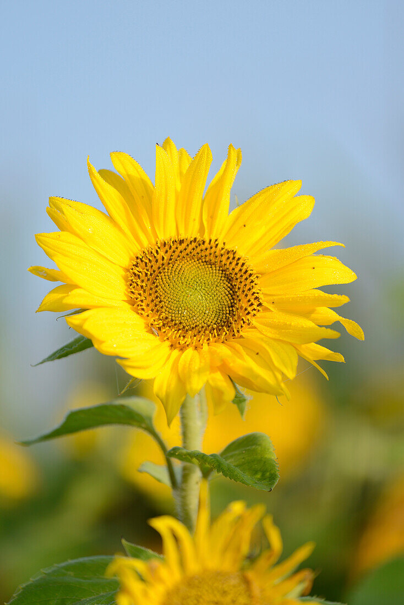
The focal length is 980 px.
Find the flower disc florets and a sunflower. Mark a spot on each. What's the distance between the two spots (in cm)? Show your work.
Flower disc florets: pixel (193, 290), depth ≈ 55.4 cm
Sunflower: pixel (194, 279), depth ≈ 56.3 cm
Difference across the image ≈ 0.7 cm
Depth difference = 56.3 - 55.4 = 0.9 cm
Total distance = √(difference across the image² + depth difference²) = √(0.7² + 0.9²) = 1.1 cm
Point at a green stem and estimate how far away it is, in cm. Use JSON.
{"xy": [191, 471], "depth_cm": 52.5}
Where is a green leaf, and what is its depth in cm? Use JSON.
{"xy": [104, 417], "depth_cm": 54.2}
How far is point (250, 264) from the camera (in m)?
0.557
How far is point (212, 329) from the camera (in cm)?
53.5
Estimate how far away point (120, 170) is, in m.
0.542
